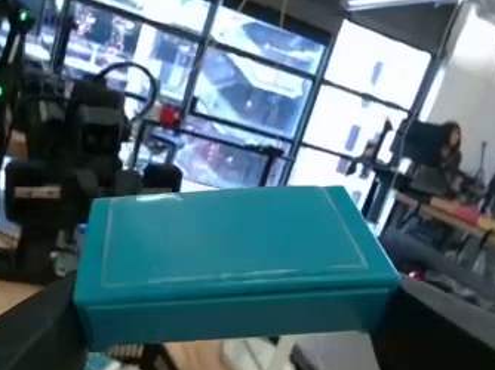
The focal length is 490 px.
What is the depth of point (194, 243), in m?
0.102
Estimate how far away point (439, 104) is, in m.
4.876
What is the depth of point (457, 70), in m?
4.808
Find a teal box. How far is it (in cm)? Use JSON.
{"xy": [231, 270], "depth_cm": 9.5}
